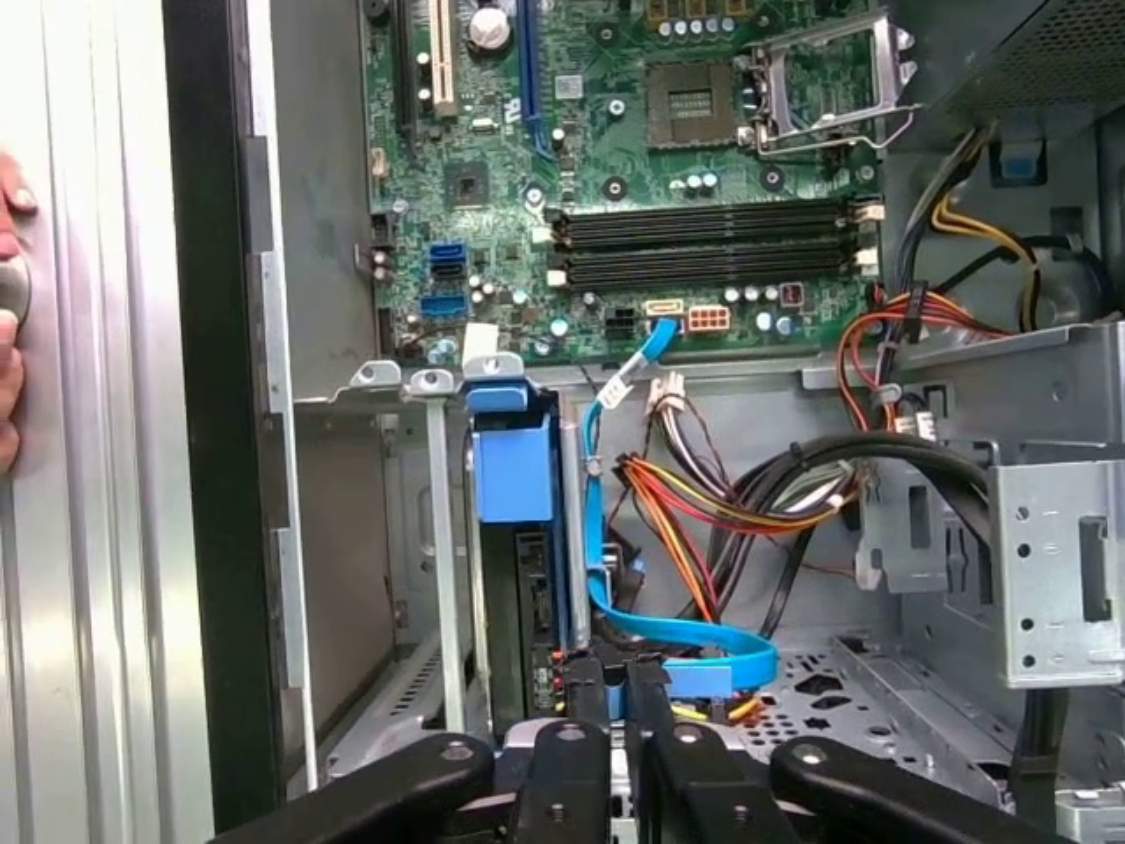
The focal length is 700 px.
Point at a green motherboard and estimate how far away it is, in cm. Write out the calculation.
Position in the image: (568, 192)
Edge pixels: (371, 183), (879, 177)
Size in pixels = √((879 - 371)² + (183 - 177)²) = 508 px
Real size ≈ 24.2 cm
Distance from the camera = focal length × real size / size in pixels = 700 × 24.2 / 508 = 33.3 cm
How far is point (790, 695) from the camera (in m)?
0.291
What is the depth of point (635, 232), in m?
0.326
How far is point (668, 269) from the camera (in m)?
0.326
